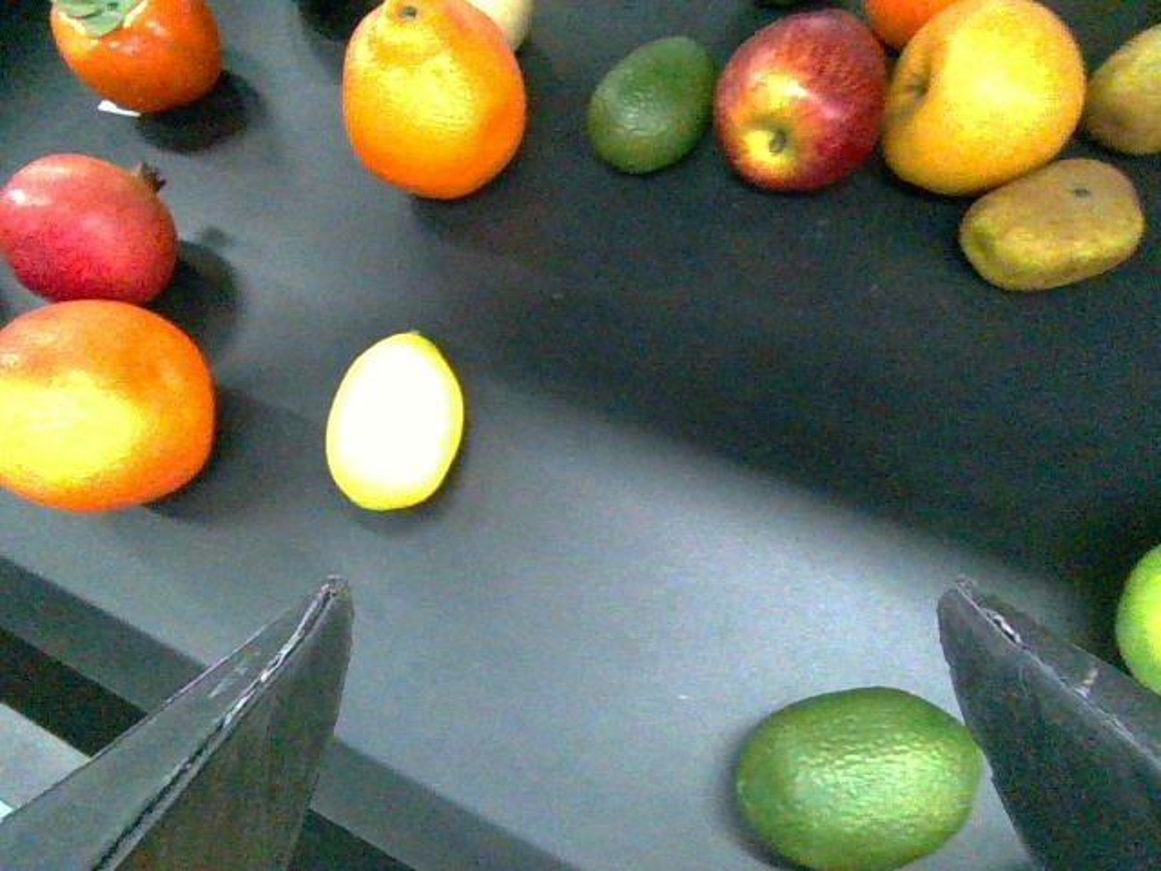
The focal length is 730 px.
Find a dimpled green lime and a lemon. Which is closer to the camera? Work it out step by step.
Dimpled green lime: pixel (857, 777), depth ≈ 22.5 cm
Lemon: pixel (392, 420), depth ≈ 29.7 cm
Comparison: 22.5 < 29.7
Closer: dimpled green lime
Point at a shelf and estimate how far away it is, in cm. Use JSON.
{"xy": [726, 527], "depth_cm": 30.9}
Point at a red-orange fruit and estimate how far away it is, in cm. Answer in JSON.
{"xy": [100, 405], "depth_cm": 28.8}
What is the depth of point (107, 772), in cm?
6.4
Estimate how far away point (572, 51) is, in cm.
43.8
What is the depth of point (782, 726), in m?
0.244
